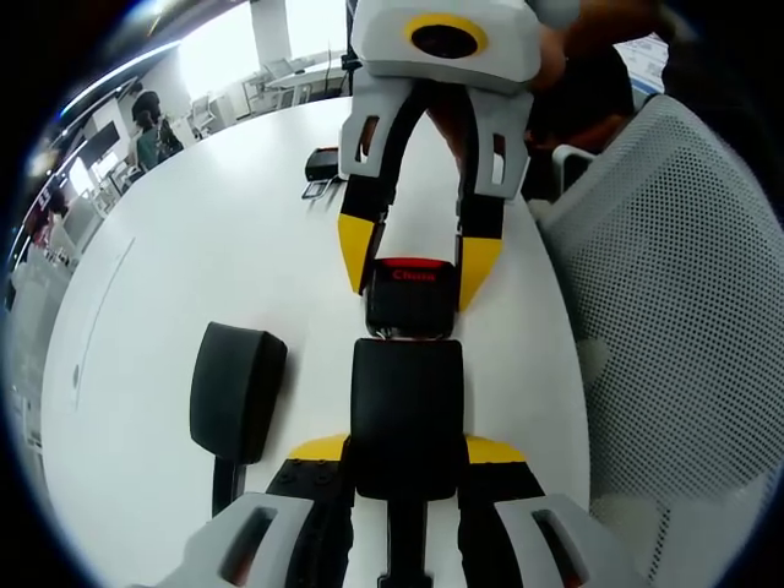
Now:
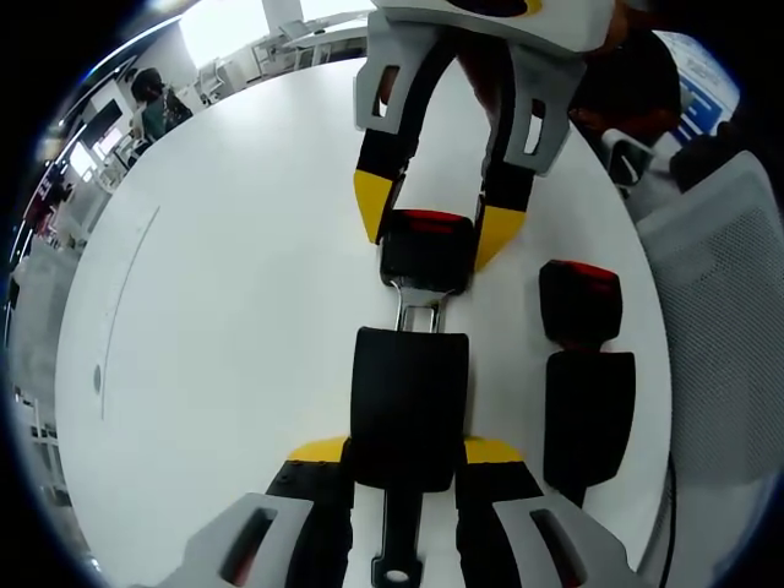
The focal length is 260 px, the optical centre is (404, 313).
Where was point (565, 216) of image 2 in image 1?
[434, 222]
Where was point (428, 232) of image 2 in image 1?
moved
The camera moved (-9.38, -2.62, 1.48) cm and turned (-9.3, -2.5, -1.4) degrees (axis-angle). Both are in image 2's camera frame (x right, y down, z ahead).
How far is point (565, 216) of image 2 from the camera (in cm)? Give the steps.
Same point in image 1: (434, 222)
Lens distortion: too large to triangulate
Estimated depth ≈ 16.9 cm
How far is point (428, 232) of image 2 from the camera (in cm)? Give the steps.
Same point in image 1: it moved, so can't triangulate
Estimated depth ≈ 13.5 cm
